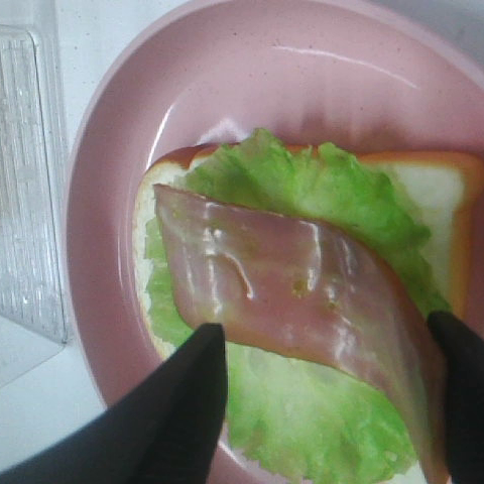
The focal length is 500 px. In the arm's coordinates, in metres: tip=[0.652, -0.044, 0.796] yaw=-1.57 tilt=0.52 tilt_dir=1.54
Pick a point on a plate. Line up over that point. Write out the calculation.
Plate: pixel (348, 75)
Spot straight below the gripper: (316, 354)
Gap right in the picture: about -0.023 m (measured in the arm's xy plane; from this camera angle, the point appears right of the landing spot)
Gap up in the picture: about 0.060 m
Picture right, in the arm's axes = (cos(yaw), sin(yaw)) = (cos(-1.57), sin(-1.57)) = (0.001, -1.000)
Picture up, in the arm's axes = (-sin(yaw), cos(yaw)) = (1.000, 0.001)
Move = gap right * picture right + gap up * picture up = -0.023 * (0.001, -1.000) + 0.060 * (1.000, 0.001) = (0.060, 0.023) m
New position = tip + move = (0.652, -0.044) + (0.060, 0.023) = (0.712, -0.021) m
Distance to move = sqrt(0.060^2 + 0.023^2) = 0.064 m
Already lined up (within 0.02 m)? 0.064 >= 0.02, so no
